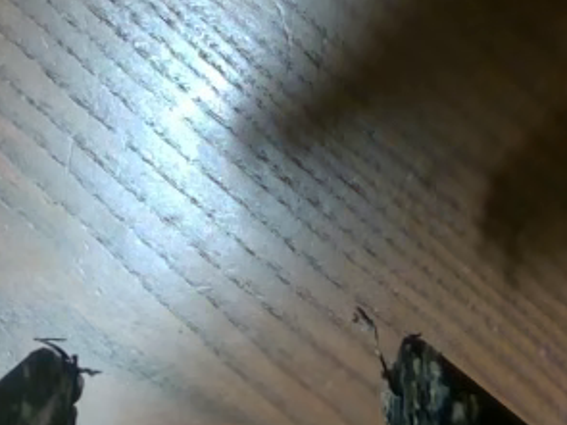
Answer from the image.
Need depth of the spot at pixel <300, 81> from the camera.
~106 millimetres.
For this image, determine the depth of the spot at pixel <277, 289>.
~131 millimetres.
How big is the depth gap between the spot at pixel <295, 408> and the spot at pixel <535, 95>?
~48 millimetres.
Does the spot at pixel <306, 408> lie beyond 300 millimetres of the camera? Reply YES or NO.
NO.
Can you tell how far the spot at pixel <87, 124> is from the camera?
~121 millimetres.
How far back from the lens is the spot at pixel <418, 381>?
~93 millimetres.
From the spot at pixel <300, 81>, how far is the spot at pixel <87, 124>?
~45 millimetres.
